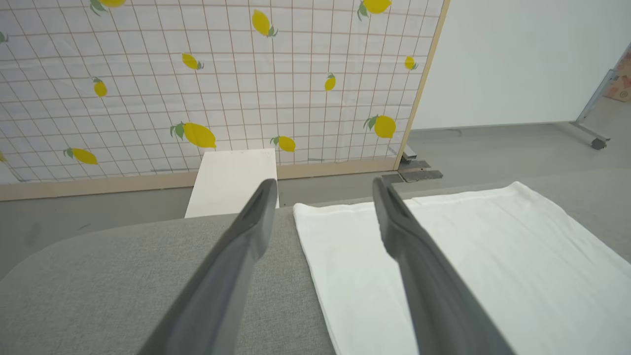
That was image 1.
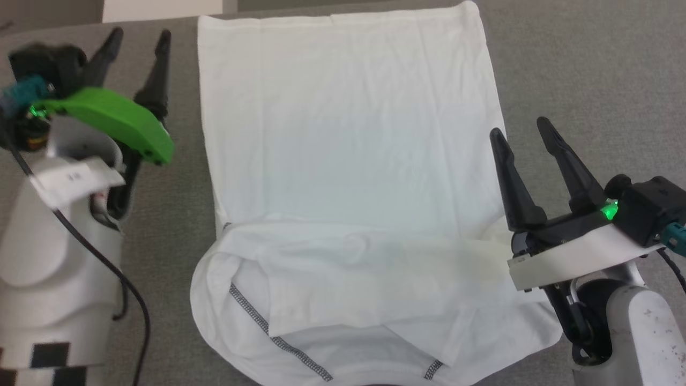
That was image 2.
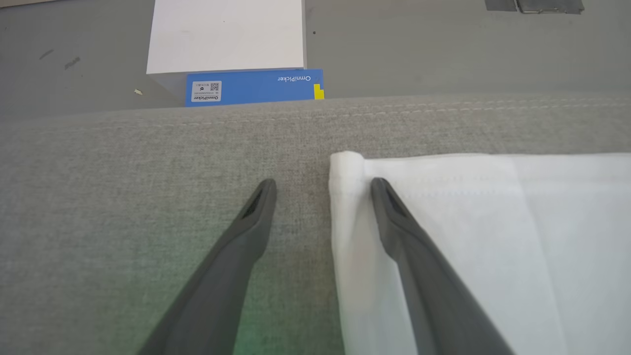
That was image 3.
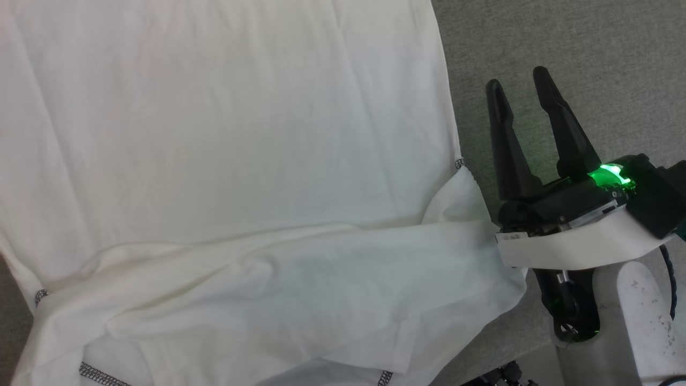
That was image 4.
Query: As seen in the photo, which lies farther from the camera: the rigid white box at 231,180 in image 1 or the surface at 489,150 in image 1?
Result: the surface at 489,150 in image 1
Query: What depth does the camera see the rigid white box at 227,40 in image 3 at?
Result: 34.3 cm
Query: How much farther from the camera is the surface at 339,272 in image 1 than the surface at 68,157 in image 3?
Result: 12.5 cm
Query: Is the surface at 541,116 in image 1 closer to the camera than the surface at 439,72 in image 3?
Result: no
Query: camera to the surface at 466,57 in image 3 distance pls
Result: 50.1 cm
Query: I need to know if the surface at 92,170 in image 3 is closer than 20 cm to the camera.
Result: yes
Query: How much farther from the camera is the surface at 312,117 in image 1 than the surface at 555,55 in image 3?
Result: 25.6 cm
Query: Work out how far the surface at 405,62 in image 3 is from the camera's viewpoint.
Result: 50.6 cm
